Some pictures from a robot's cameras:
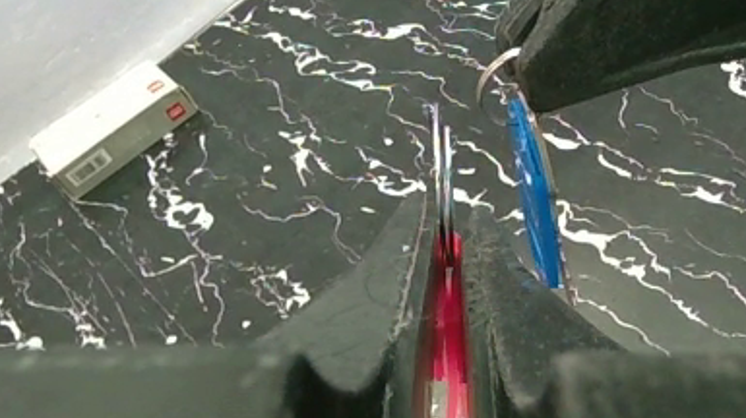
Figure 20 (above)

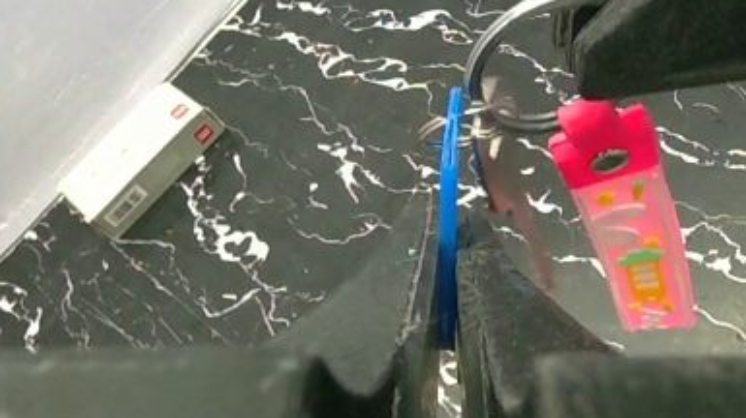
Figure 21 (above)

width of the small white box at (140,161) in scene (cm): 6
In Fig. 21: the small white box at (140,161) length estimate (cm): 11
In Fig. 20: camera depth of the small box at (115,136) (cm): 57
